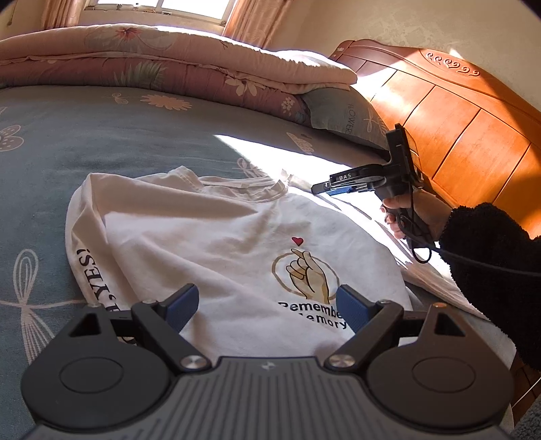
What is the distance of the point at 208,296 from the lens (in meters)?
0.165

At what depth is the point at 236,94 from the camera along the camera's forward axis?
0.767 metres

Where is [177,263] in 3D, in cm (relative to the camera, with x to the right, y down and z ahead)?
(-6.8, 2.6, 18.1)

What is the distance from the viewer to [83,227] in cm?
18.2

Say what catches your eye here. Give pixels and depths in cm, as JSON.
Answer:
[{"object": "white T-shirt", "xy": [210, 237], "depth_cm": 26.3}, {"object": "blue-grey pillow", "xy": [348, 118], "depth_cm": 83.4}, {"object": "folded pink floral quilt", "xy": [162, 64], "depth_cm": 62.8}, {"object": "wooden headboard", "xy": [473, 135], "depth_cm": 66.5}, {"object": "blue bed sheet", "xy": [84, 146], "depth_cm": 30.9}]

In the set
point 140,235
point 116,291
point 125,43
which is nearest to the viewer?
point 116,291

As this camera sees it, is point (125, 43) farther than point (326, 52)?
No

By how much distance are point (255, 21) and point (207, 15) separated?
44.0 cm

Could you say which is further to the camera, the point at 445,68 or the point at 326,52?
the point at 326,52

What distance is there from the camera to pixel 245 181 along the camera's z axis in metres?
0.400

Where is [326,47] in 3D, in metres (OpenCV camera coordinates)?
(0.459, -1.432, 1.596)

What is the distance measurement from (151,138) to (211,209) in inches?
8.72

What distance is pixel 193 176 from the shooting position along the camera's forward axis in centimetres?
34.0

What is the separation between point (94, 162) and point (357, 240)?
378 mm

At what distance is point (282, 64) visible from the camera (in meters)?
0.774

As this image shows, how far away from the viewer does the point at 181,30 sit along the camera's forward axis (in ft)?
1.992

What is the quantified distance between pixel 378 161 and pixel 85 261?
0.970 meters

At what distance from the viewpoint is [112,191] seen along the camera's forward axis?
23.9 cm
